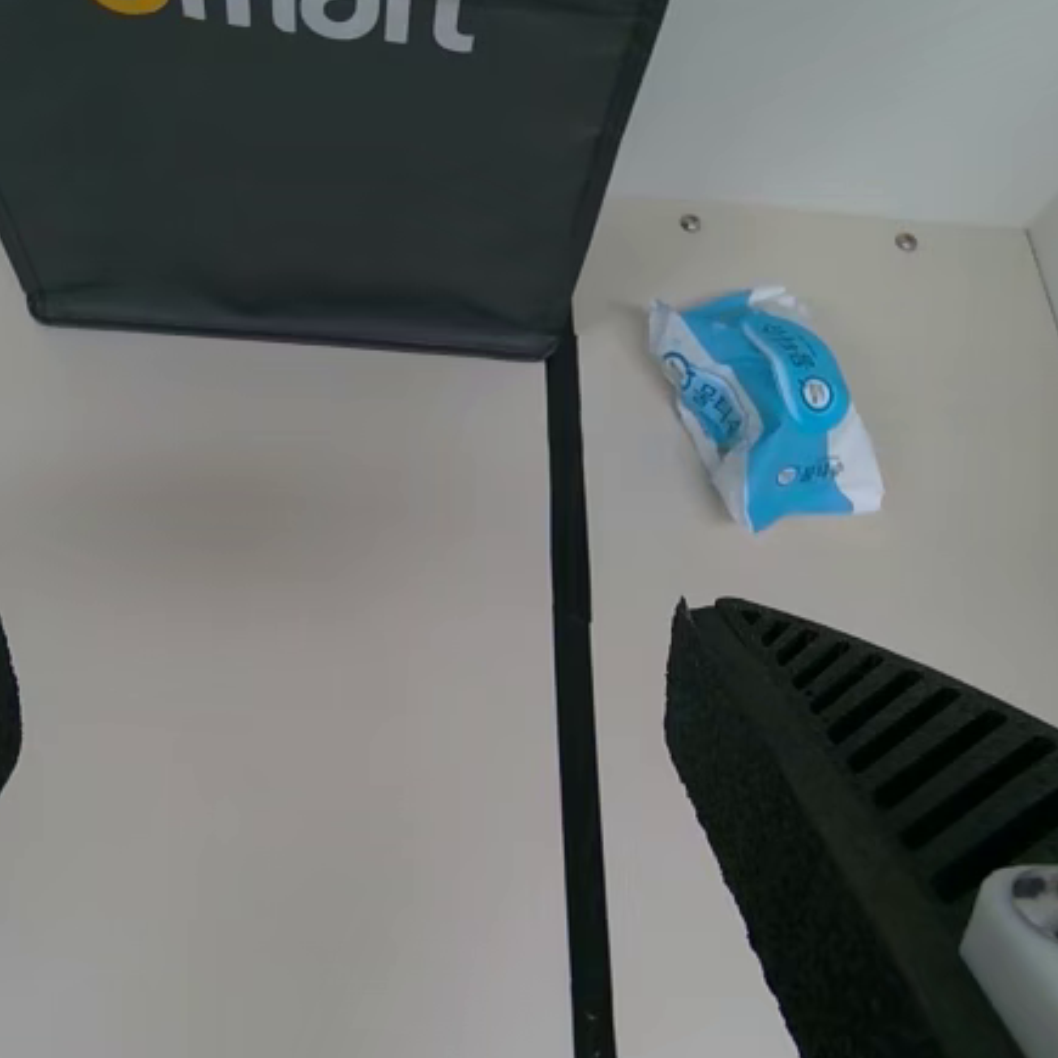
Determine whether the blue-white packet is narrower than 4.5 cm. Return a boolean. false
Find the depth of the blue-white packet. roughly 46 cm
Measure the black strip at pixel (567, 477) to the blue-white packet at pixel (767, 412), straight line. roughly 10 cm
